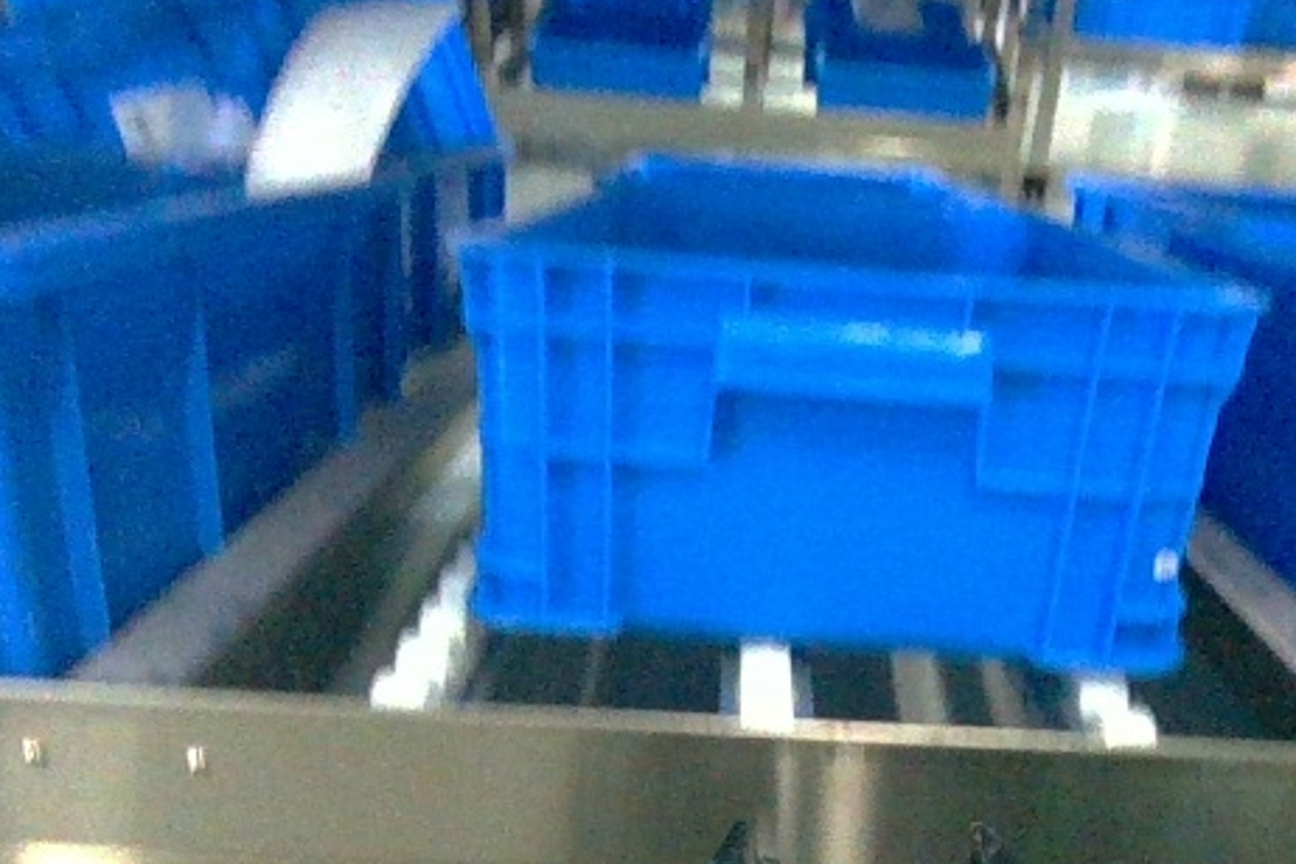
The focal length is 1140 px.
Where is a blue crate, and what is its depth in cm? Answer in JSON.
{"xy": [798, 405], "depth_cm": 44.9}
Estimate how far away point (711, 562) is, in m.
0.482
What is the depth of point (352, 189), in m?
0.659
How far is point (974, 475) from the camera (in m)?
0.455
